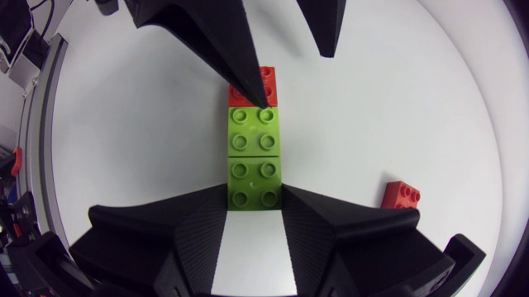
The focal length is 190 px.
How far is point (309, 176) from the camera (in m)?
0.14
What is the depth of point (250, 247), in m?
0.12
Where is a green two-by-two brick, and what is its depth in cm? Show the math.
Pixel: (254, 149)
Endpoints: (228, 158), (279, 158)
Size in the image = 279 - 228 = 51 px
True size ~ 2.9 cm
Distance = focal length * true size / size in the image = 190 * 2.9 / 51 = 10.8 cm
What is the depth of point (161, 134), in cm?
13.8
